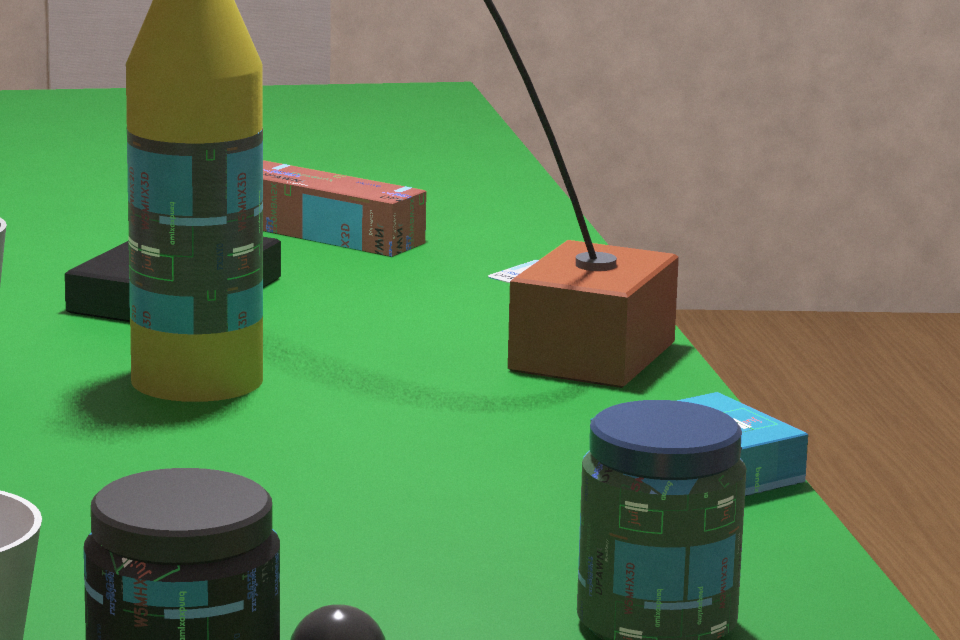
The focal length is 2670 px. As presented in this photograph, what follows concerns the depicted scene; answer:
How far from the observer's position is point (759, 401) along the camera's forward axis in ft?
13.276

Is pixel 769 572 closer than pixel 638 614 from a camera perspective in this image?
No

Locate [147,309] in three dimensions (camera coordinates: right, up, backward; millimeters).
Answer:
(-187, 6, -1502)

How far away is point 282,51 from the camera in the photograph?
4321 mm

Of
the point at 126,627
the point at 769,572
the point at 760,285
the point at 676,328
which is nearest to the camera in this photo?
the point at 126,627

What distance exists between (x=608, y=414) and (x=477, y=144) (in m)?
0.914

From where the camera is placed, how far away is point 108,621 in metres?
1.075

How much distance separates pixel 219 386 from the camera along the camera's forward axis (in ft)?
4.954

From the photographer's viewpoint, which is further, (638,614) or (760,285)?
(760,285)

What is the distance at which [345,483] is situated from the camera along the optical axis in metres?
1.393

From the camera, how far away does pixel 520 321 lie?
156.0 centimetres

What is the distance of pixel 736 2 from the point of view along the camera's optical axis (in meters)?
4.330

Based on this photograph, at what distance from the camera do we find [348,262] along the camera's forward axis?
70.15 inches

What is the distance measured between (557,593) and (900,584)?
2191 mm

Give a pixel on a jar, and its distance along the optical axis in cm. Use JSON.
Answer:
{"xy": [182, 558], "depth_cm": 105.9}

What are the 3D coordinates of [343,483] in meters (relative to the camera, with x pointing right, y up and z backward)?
(-0.071, -0.085, -1.393)

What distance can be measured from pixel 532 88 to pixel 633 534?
1.323 feet

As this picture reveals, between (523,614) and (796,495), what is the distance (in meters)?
0.216
